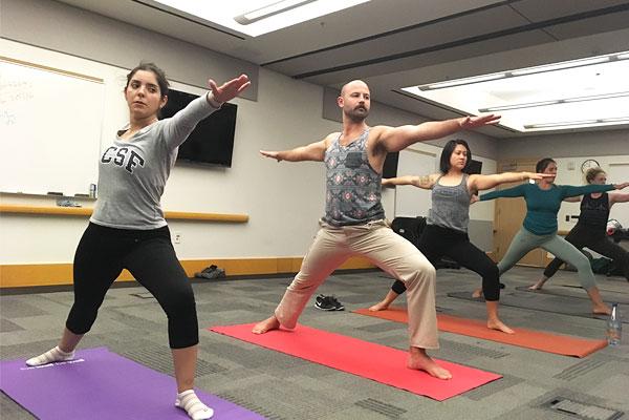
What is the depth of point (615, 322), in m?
3.62
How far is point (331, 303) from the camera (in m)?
4.50
